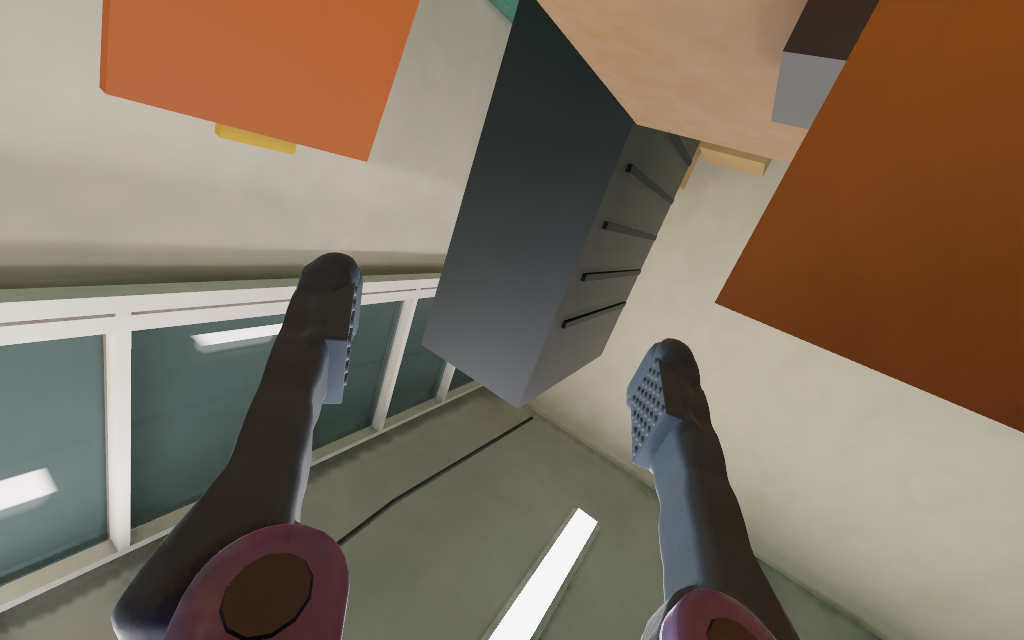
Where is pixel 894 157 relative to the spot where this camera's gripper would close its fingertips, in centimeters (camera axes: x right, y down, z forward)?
(1.7, -1.1, -12.0)

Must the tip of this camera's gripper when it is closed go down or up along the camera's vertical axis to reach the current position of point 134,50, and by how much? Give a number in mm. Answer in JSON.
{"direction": "up", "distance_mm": 126}

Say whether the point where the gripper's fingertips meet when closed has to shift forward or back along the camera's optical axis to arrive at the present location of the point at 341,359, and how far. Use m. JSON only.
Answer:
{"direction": "back", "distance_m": 0.041}

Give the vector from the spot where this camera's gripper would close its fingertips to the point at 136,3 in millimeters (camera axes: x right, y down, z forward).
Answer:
(-160, -141, 33)

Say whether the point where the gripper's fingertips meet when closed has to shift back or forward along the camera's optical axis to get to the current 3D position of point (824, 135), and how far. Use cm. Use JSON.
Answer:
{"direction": "back", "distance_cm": 11.9}

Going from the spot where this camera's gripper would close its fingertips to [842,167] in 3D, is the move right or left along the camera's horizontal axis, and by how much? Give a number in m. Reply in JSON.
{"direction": "right", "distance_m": 0.016}

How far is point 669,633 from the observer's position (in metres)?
0.058

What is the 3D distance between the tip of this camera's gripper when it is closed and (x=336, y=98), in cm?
22.1

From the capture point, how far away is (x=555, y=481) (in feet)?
12.025

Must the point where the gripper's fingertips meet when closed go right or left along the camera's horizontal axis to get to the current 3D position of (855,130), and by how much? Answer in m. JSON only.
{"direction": "right", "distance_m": 0.016}

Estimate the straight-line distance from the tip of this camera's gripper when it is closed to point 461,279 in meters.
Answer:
1.357

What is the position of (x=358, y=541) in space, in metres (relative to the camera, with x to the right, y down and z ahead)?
(-0.989, 1.427, 2.520)

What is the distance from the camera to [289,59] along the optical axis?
0.730 ft

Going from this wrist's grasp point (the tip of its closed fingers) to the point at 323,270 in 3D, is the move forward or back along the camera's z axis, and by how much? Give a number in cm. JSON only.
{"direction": "back", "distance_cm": 2.5}

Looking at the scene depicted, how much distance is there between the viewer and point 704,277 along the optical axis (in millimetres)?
3561

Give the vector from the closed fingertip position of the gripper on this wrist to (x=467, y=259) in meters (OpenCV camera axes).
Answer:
(-0.162, -0.228, 1.309)

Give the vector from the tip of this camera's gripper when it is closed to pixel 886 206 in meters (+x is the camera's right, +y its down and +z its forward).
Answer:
(0.017, -0.009, -0.120)
